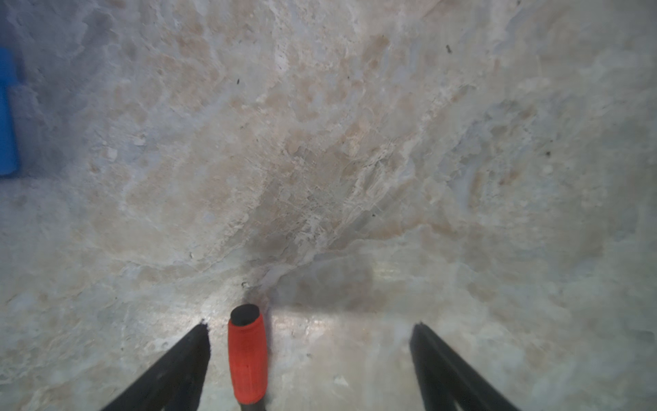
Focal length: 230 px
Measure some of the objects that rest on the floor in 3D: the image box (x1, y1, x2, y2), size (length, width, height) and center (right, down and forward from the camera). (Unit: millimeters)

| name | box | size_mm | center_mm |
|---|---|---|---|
| red screwdriver handle | [228, 304, 268, 406] | [44, 17, 19] | [-39, 68, 116] |

